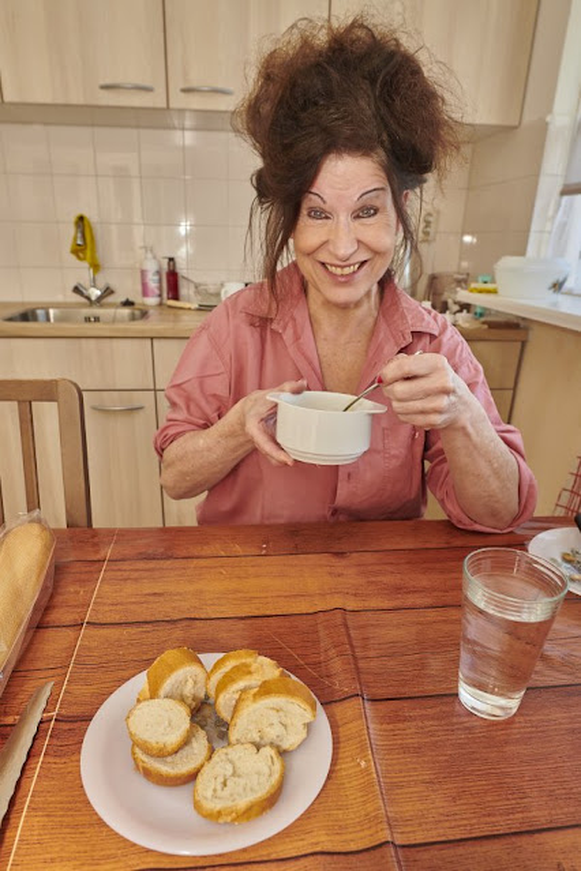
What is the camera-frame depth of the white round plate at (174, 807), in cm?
46.1
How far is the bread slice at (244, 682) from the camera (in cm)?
53.1
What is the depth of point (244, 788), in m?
0.460
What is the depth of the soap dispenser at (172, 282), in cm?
254.7
